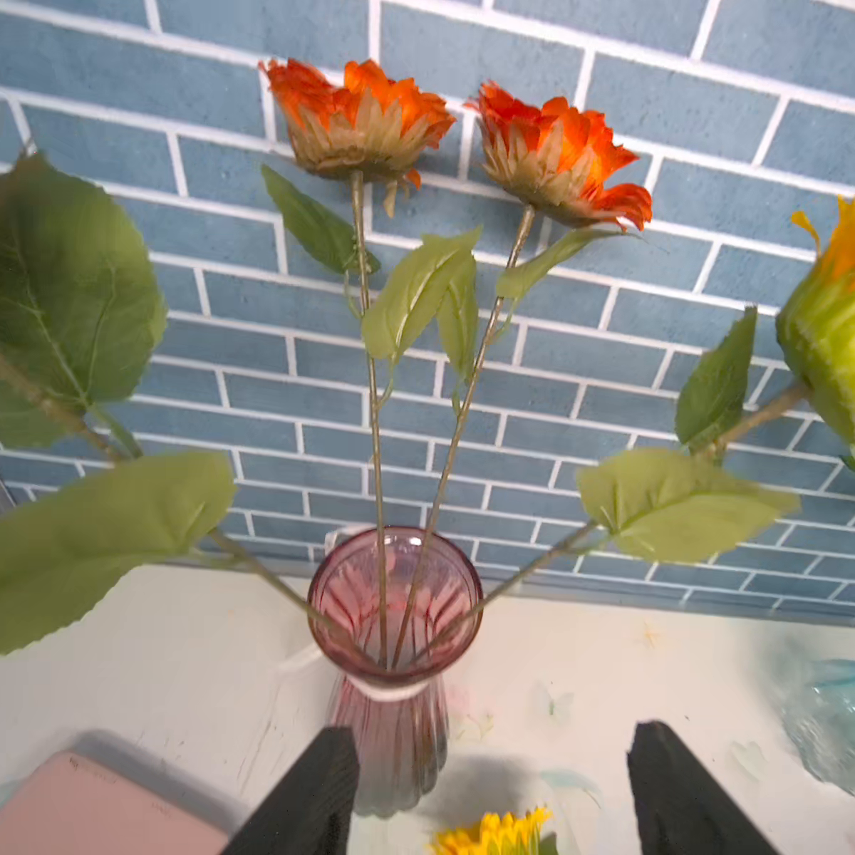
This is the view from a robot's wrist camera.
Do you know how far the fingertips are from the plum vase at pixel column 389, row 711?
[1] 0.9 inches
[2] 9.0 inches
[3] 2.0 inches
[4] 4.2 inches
2
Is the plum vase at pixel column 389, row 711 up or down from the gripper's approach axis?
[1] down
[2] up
1
